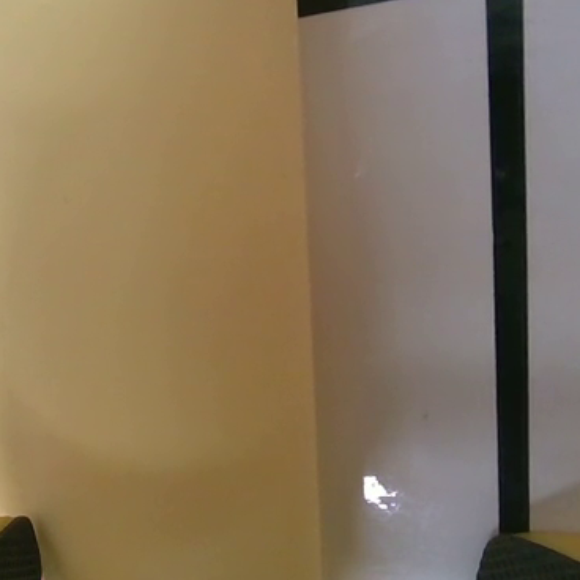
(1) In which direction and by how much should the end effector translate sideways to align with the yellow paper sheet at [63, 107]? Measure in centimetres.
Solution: Left: 2.7 cm.
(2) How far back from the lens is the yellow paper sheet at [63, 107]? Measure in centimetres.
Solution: 7.7 cm.
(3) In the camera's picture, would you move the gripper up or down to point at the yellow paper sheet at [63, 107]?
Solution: Up.
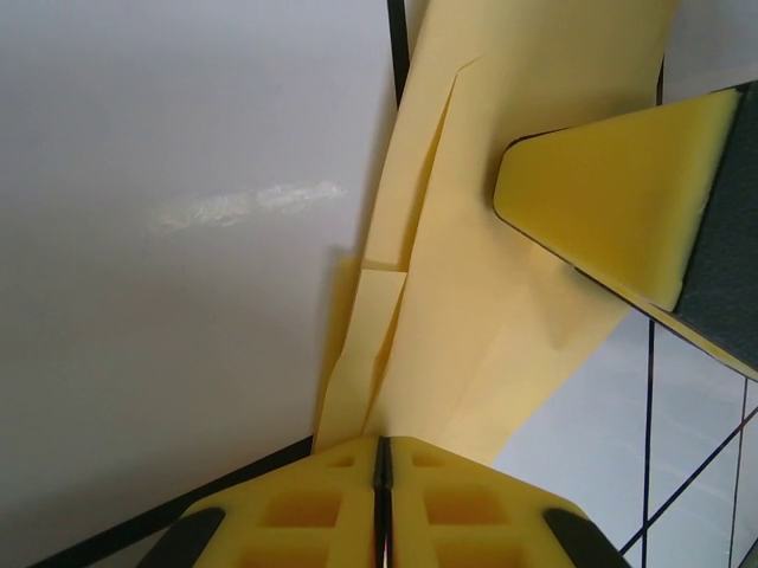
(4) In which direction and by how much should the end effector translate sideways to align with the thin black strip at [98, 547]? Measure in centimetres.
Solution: Left: 4.1 cm.
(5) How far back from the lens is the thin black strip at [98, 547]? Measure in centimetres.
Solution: 6.6 cm.
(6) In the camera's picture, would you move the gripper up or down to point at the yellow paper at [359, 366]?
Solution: Up.
